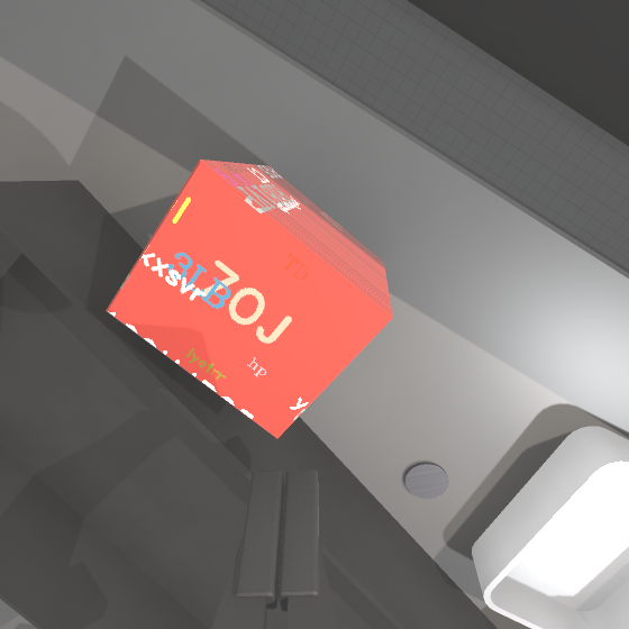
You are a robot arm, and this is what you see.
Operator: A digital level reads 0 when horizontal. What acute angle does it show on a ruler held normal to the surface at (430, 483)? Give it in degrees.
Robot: approx. 90°
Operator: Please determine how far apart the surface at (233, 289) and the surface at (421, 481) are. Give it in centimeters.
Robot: approx. 15.7 cm
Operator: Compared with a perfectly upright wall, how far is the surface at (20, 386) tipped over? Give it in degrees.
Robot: approx. 90°
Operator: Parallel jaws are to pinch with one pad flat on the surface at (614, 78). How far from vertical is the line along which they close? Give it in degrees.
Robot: approx. 90°
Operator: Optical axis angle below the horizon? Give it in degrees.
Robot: approx. 70°
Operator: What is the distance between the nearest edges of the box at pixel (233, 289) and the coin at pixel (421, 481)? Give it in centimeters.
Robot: approx. 8.4 cm
